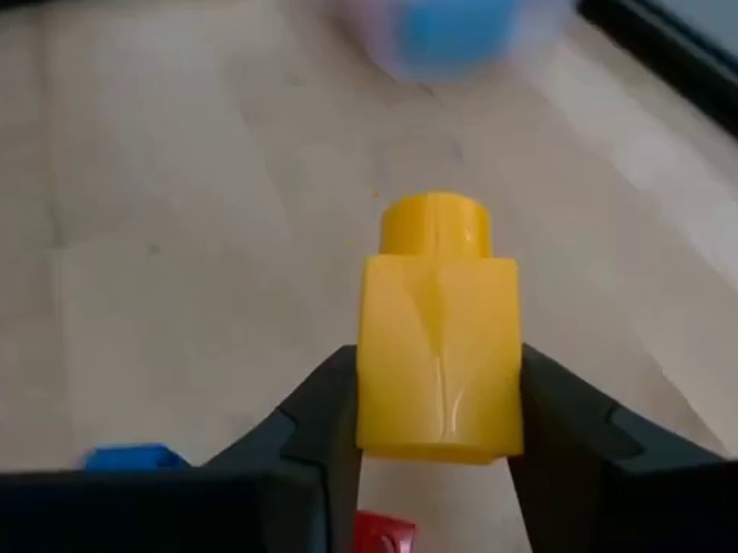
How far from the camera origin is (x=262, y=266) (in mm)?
195

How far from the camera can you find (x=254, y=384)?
0.168 m

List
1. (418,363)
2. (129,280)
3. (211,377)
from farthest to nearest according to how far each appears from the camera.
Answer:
(129,280) > (211,377) > (418,363)

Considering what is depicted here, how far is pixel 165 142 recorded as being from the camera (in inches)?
9.27

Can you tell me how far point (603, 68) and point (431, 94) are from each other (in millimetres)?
96

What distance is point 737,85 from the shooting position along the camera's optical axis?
0.223 m

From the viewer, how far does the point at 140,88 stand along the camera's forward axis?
25.8cm

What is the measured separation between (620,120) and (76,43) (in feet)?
0.967

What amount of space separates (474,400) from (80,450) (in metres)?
0.133

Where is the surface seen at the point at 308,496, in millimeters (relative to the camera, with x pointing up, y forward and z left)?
(-27, 61, 7)

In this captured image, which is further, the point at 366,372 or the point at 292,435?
the point at 366,372

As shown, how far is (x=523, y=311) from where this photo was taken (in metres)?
0.184

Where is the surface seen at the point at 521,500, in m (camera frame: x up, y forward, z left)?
(-0.041, 0.089, -0.028)

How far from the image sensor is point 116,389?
168 mm

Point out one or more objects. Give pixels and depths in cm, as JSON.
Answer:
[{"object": "small yellow block", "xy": [442, 346], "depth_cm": 9.1}]

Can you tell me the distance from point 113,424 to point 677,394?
18.5cm

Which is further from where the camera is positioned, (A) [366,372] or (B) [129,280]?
(B) [129,280]

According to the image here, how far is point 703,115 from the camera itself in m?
0.239
